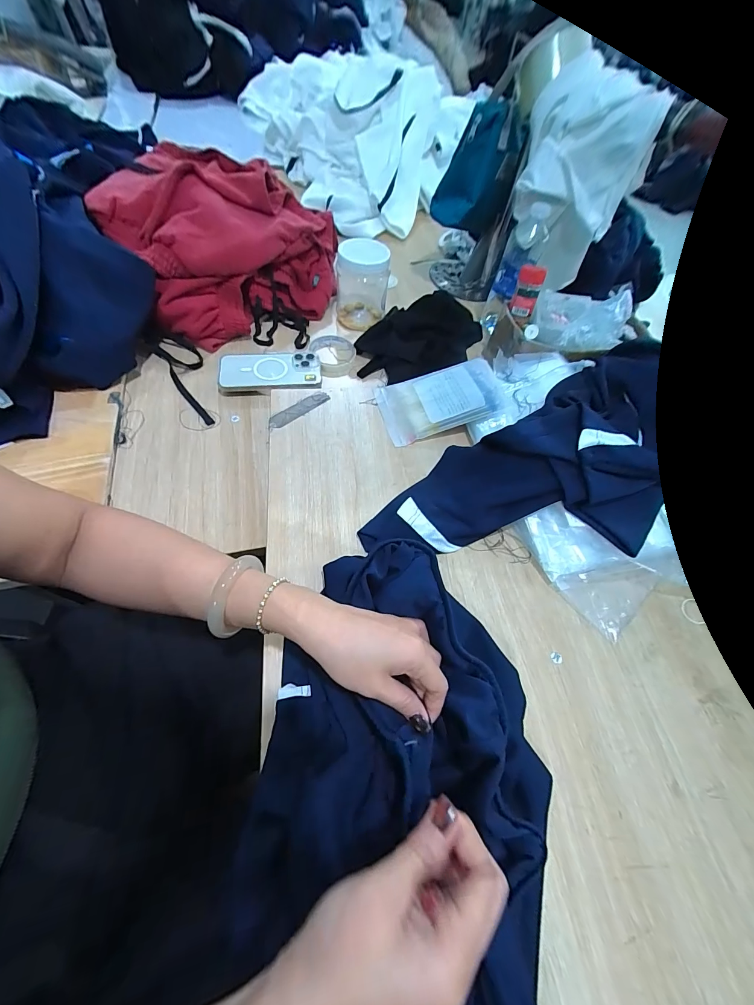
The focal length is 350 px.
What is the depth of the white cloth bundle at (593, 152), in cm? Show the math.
Edges: (666, 93), (545, 288)
Physical size ≈ 38.3 cm
Size in the image = √((666 - 545)² + (288 - 93)²) = 229 px
Depth = focal length · physical size / size in the image = 350 · 38.3 / 229 = 58.5 cm
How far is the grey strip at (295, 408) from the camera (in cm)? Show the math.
Edges: (268, 426), (328, 394)
Physical size ≈ 10.0 cm
Size in the image = √((328 - 268)² + (426 - 394)²) = 68 px
Depth = focal length · physical size / size in the image = 350 · 10.0 / 68 = 51.5 cm
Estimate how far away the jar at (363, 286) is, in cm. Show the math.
Edges: (361, 238), (361, 333)
Physical size ≈ 18.1 cm
Size in the image = 333 - 238 = 95 px
Depth = focal length · physical size / size in the image = 350 · 18.1 / 95 = 66.7 cm
